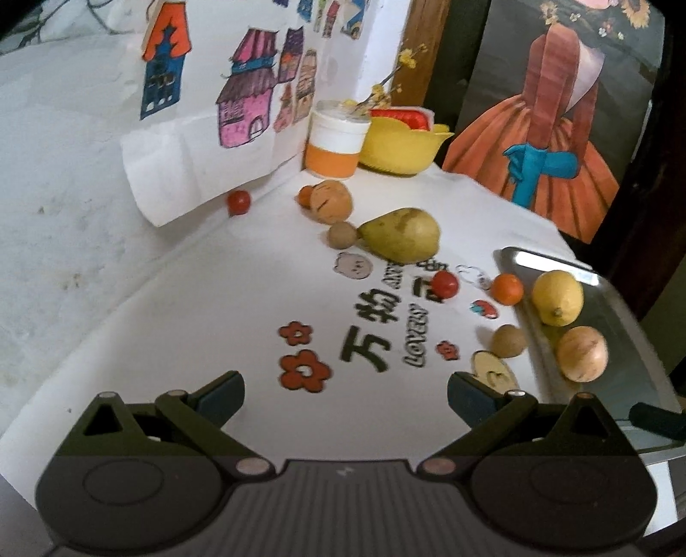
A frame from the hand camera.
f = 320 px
Checking: how far is the white cloth located at column 206, row 309 from my camera right now?
a. 111 millimeters b. 61 millimeters c. 199 millimeters
=> c
I want to know how far the small brown fruit located at column 342, row 235 is from the camera.
a. 82 millimeters b. 153 millimeters c. 284 millimeters
=> c
Report the point-to-point distance between the white cloth located at column 206, row 309 and the small brown fruit located at column 342, row 235.
a. 201 millimeters b. 139 millimeters
=> b
The spot at column 329, row 157 — depth?
a. 123 millimeters b. 413 millimeters c. 225 millimeters d. 755 millimeters
=> b
What's the depth to the spot at column 121, row 219?
a. 162 millimeters b. 82 millimeters
=> a
